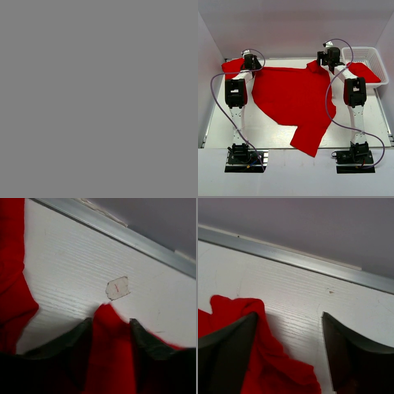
Which way, and how far, should the hand shift sideways to be centered on the small sticker at (117, 288)? Report lengths in millimeters. Reply in plain English.
6 mm right, more or less.
Tell me the distance from the viewpoint to the small sticker at (117, 288). Report lengths in millimeters. Reply in plain English.
Its depth is about 186 mm.
